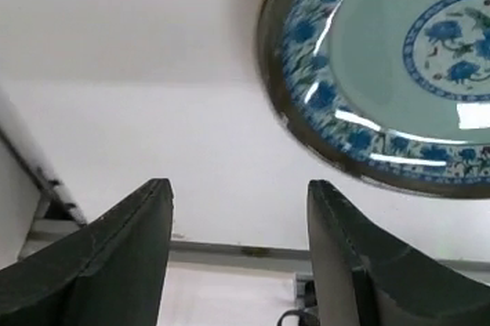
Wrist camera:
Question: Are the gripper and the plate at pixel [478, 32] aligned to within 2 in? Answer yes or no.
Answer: No.

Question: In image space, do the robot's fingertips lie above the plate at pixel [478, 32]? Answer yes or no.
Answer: No.

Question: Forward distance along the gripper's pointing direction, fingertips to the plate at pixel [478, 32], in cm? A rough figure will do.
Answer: 6

